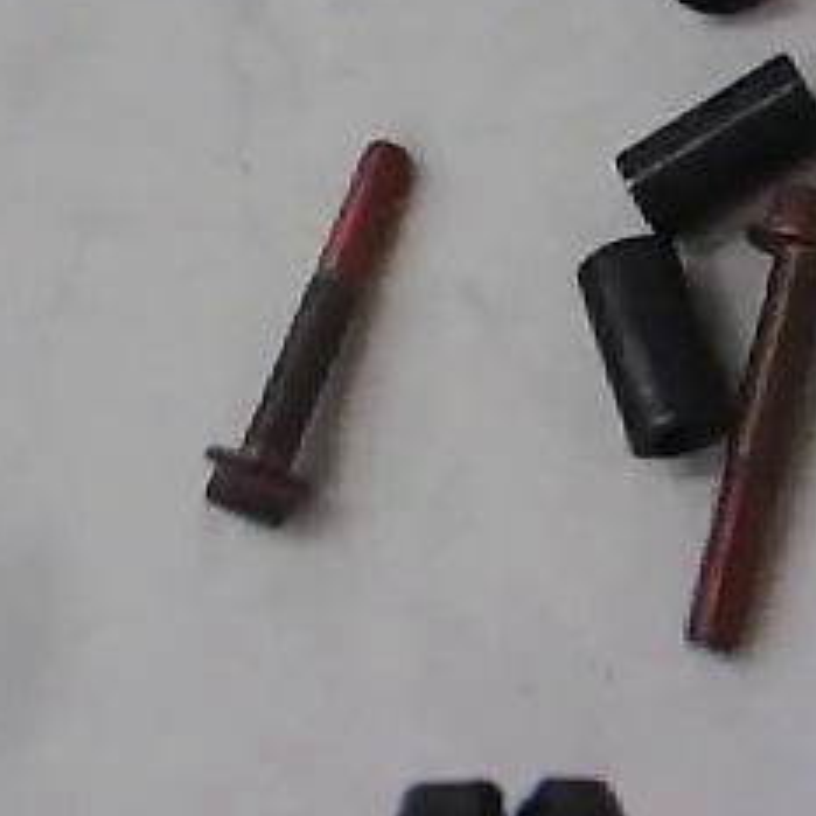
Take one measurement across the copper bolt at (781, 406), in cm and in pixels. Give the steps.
True span ≈ 7.4 cm
Opposite edges: (744, 643), (815, 190)
Span in pixels = √((815 − 744)² + (643 − 190)²) = 459 px
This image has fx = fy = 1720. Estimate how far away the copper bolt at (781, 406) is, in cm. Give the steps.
Distance from the camera = focal length × true span ÷ span in pixels = 1720 × 7.4 ÷ 459 = 27.7 cm
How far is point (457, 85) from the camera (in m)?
0.331
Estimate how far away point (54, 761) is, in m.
0.315
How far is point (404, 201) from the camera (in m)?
0.327
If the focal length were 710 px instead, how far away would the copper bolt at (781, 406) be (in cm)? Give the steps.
Distance from the camera = focal length × true span ÷ span in pixels = 710 × 7.4 ÷ 459 = 11.4 cm
